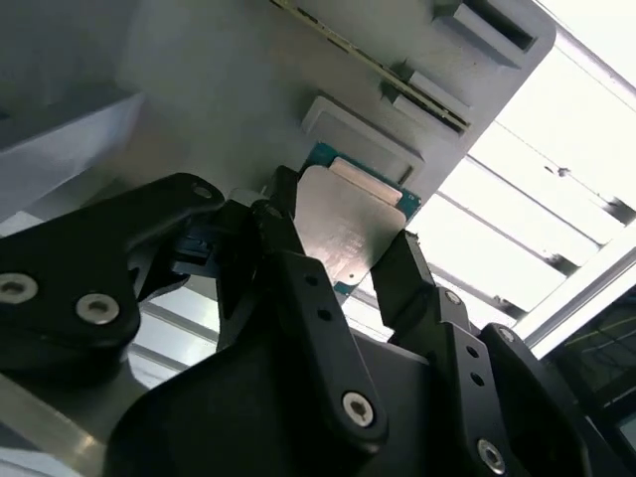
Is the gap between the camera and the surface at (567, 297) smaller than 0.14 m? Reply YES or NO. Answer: NO
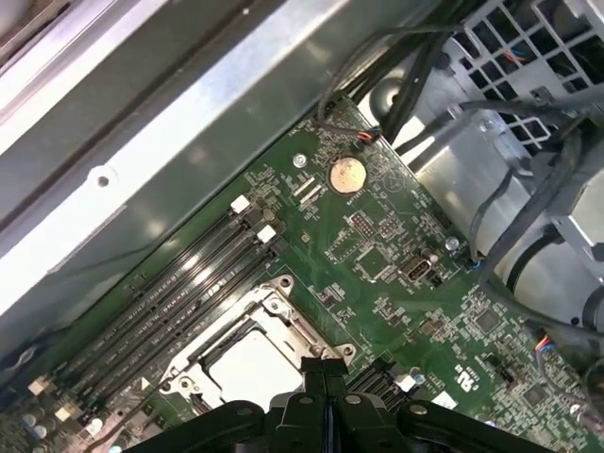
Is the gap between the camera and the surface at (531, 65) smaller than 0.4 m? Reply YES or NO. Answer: YES
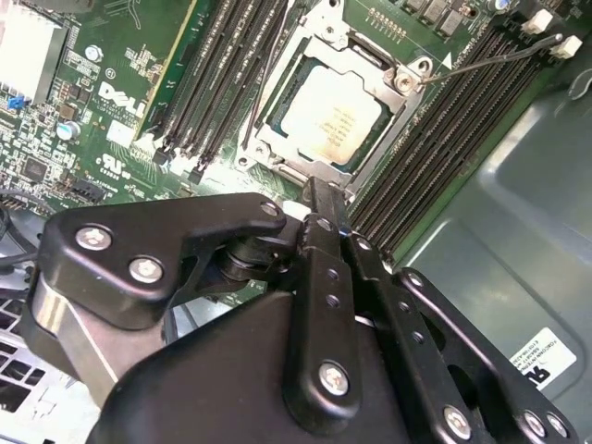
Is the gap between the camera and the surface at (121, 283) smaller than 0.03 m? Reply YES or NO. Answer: NO
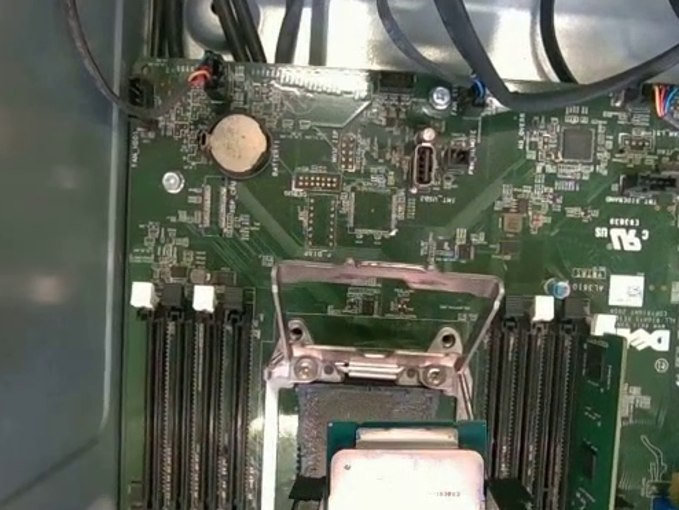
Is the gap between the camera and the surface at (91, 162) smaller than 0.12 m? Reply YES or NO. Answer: NO
